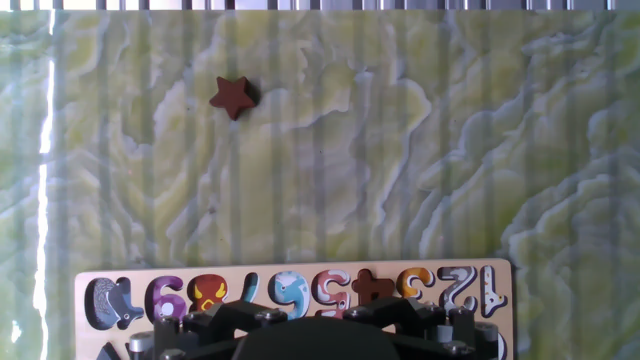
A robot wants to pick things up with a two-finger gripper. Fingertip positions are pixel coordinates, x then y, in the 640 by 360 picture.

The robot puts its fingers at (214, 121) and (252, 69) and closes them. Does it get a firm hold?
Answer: Yes

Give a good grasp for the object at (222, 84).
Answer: [[215, 68], [254, 123]]

